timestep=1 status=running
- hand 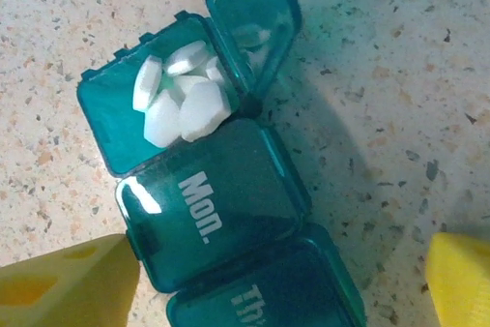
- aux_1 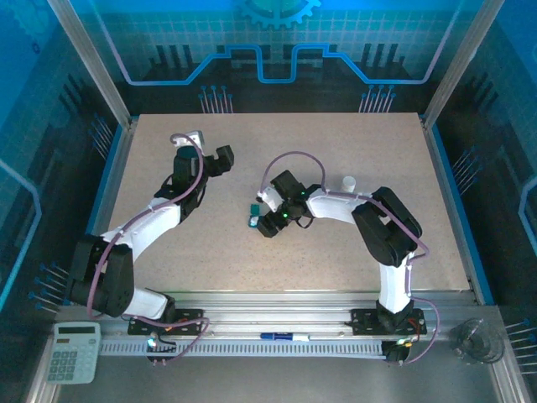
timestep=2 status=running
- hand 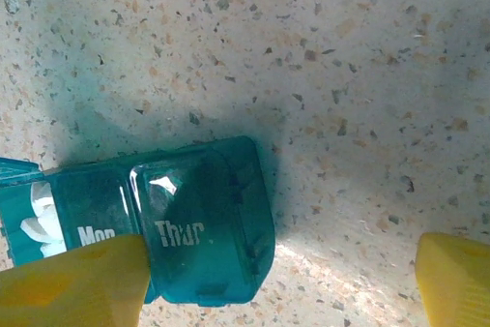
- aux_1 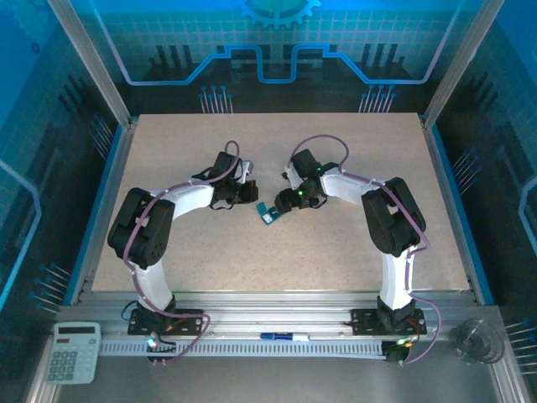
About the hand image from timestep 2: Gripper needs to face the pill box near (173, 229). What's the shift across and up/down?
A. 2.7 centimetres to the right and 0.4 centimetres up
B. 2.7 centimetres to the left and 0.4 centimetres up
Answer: B
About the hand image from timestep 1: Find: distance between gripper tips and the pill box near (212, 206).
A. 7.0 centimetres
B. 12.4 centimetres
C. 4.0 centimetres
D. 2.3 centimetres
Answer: D
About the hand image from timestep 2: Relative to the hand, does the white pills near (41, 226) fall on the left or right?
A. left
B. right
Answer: A
